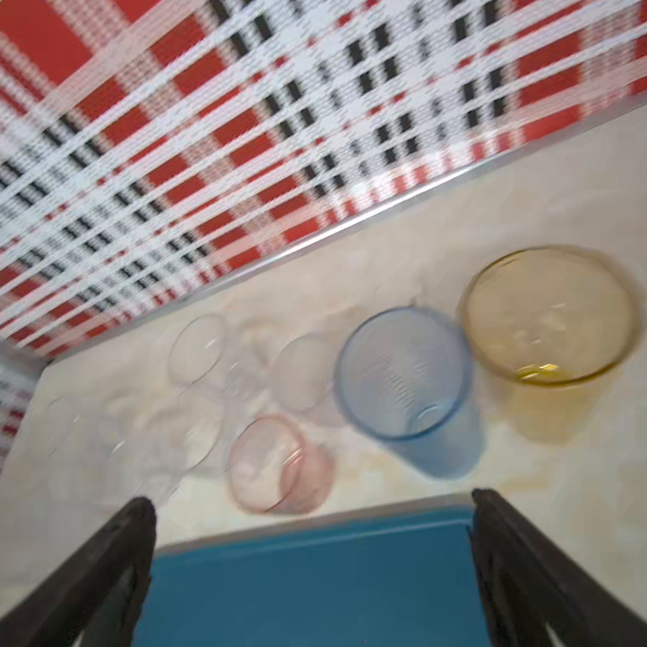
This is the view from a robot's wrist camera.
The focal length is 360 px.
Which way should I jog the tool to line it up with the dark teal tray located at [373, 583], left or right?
My answer: right.
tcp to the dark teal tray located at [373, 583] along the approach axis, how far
4.3in forward.
